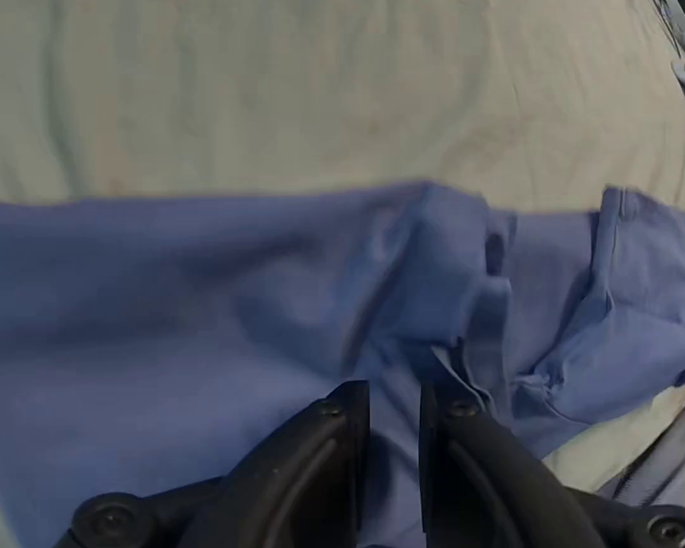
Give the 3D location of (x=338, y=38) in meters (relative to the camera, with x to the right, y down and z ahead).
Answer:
(-0.006, -0.121, 0.158)

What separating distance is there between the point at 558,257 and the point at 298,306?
14.6 centimetres

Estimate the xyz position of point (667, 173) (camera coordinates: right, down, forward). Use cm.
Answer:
(34.6, -10.2, 26.3)

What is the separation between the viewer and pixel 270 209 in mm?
133

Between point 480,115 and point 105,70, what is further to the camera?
point 480,115

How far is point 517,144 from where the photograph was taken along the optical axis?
188 mm

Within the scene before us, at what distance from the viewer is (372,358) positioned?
0.143 m

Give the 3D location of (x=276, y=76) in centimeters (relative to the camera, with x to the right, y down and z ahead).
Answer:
(-3.3, -8.9, 14.7)

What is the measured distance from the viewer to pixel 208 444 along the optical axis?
12.2 centimetres

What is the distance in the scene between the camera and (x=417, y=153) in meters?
0.165

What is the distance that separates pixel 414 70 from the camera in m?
0.170

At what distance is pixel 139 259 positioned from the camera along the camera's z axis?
11.8cm

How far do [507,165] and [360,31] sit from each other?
0.372 feet

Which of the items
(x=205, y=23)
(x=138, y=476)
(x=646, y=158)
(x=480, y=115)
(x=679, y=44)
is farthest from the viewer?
(x=679, y=44)

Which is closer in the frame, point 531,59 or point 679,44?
point 531,59

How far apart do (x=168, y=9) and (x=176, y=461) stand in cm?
19.9

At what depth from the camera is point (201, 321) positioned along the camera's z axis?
0.423 ft

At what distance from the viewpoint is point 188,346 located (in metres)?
0.127

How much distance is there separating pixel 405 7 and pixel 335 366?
203 millimetres

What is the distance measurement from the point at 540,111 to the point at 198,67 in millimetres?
211

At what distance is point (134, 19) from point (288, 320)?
0.527 ft

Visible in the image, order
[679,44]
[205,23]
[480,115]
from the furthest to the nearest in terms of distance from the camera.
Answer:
1. [679,44]
2. [480,115]
3. [205,23]
